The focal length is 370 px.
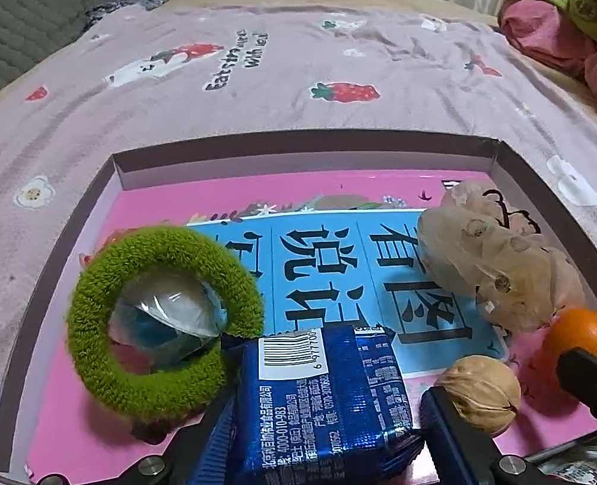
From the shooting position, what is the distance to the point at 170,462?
0.073m

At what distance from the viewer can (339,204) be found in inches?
9.16

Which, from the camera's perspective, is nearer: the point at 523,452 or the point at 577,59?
the point at 523,452

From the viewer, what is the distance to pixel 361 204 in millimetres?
232

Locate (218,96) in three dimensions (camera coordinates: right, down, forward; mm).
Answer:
(-87, -157, 365)

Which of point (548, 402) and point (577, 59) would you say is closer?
point (548, 402)

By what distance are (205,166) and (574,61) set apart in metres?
0.846

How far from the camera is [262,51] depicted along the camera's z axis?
1.534ft

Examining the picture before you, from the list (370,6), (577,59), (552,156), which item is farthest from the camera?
(370,6)

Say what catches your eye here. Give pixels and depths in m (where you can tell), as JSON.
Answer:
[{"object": "fuzzy green ring", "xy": [105, 366]}, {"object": "shallow grey cardboard tray", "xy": [117, 171], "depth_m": 0.251}]

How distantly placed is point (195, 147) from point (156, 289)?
0.500ft

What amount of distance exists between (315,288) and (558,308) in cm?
11.5

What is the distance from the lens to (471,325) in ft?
0.532

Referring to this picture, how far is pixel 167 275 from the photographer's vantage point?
0.426 feet

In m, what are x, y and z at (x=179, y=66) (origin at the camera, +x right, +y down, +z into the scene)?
(-0.163, -0.242, 0.437)

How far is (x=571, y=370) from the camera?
0.104 m

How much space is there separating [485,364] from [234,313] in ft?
0.316

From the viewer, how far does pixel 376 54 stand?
48.1cm
